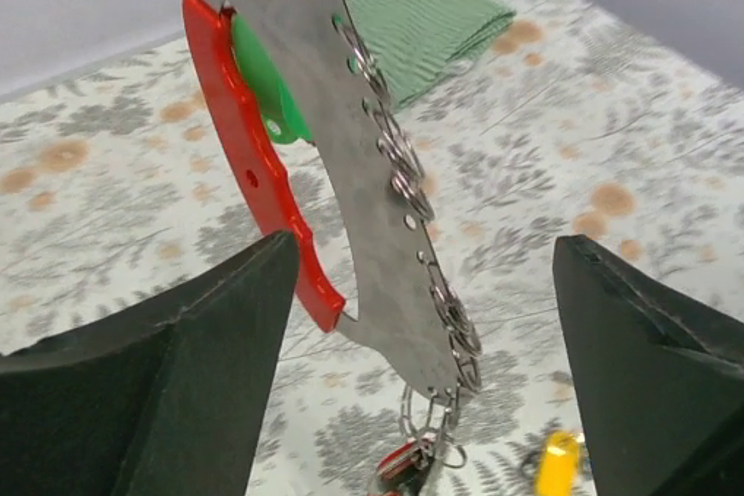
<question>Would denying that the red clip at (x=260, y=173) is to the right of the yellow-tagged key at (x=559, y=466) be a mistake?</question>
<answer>no</answer>
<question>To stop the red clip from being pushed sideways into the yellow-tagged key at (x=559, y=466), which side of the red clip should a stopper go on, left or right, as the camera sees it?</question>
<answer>right</answer>
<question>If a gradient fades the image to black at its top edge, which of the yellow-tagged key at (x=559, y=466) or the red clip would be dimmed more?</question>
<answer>the red clip</answer>
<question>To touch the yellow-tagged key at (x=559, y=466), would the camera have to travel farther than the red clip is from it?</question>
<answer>yes</answer>
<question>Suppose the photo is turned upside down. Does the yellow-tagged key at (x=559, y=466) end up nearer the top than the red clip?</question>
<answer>yes</answer>
